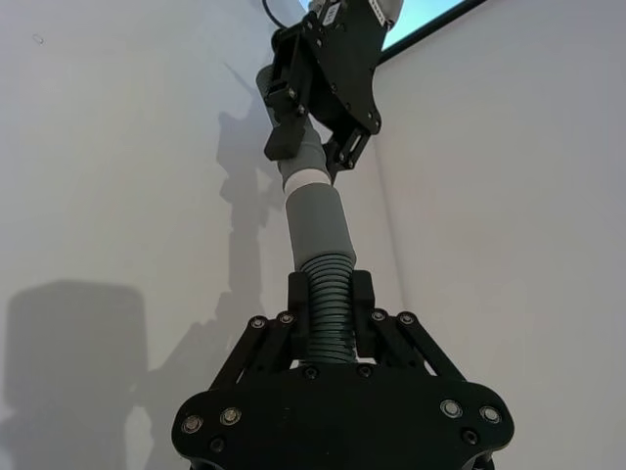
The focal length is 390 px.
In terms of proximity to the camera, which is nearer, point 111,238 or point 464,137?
point 111,238

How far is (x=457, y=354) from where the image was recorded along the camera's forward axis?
1.521ft

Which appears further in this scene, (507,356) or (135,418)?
(507,356)

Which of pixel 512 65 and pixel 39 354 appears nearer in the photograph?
pixel 39 354

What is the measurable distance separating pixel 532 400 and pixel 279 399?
39.4 cm

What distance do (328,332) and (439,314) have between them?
0.38 m

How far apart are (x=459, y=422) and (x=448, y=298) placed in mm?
414

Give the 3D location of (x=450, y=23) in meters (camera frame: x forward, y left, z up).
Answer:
(0.703, -0.250, 0.389)

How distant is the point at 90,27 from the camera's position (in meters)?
0.23

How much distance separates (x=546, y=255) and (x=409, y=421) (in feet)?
1.37

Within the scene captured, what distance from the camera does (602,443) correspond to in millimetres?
352

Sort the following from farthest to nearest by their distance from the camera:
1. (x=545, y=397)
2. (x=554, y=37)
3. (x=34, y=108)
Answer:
(x=554, y=37), (x=545, y=397), (x=34, y=108)

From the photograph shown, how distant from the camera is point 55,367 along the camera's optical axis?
0.439ft

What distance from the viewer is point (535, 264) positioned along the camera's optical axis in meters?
0.44

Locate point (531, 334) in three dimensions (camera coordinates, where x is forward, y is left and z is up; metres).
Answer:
(0.419, -0.238, -0.109)

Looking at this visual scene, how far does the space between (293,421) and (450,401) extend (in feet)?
0.14

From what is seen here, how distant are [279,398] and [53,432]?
82 mm

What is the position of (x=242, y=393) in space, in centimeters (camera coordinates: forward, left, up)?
(10.8, 2.1, -4.5)

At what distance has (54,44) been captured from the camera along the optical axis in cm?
19.8

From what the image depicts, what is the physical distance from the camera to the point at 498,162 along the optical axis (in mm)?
525

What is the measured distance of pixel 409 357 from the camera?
134 mm

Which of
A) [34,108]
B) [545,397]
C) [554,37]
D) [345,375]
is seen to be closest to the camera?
[345,375]

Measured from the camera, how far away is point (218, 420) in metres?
0.10
